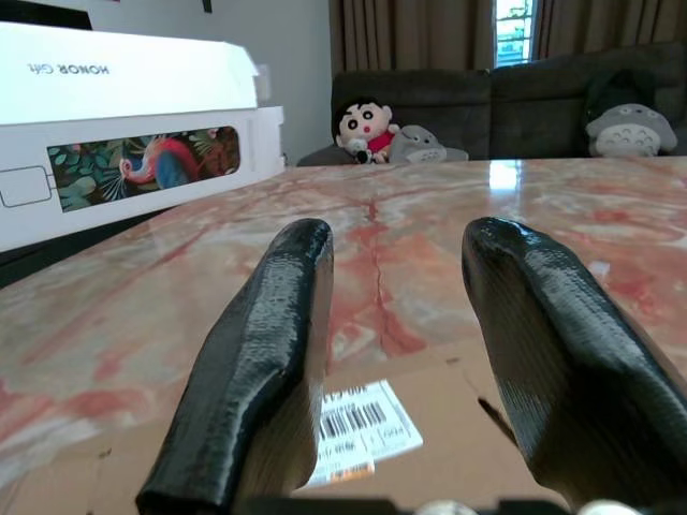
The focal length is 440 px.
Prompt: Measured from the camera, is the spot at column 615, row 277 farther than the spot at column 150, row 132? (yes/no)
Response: yes

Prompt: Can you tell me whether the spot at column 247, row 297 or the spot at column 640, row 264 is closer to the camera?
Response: the spot at column 247, row 297

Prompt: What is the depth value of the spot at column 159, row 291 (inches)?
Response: 17.0 inches

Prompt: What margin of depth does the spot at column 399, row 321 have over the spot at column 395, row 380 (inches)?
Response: 3.0 inches

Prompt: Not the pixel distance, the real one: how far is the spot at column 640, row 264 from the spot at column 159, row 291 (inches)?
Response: 17.8 inches

